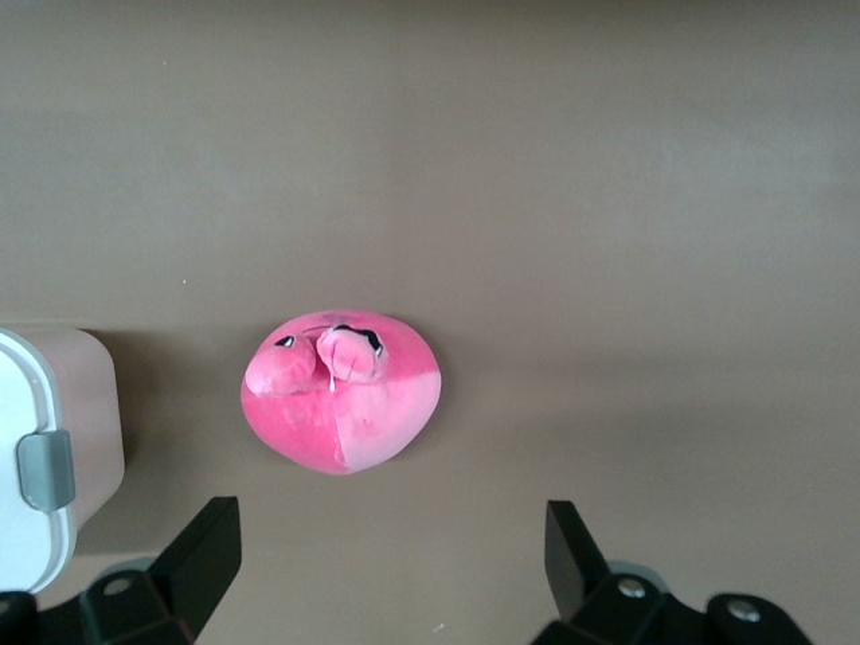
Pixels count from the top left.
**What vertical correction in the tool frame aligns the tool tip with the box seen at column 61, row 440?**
The up/down move of the end effector in its own frame that lines it up with the box seen at column 61, row 440 is 6.5 cm down.

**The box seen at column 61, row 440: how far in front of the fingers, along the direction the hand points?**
Looks like 25.7 cm.

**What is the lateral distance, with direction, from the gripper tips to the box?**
Probably 29.3 cm to the left.

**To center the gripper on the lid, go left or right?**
Left.

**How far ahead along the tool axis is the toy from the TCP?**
Approx. 26.5 cm.

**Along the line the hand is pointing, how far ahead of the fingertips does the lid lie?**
24.6 cm along the approach axis.

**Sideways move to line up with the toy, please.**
6.2 cm to the left to line up with the toy.

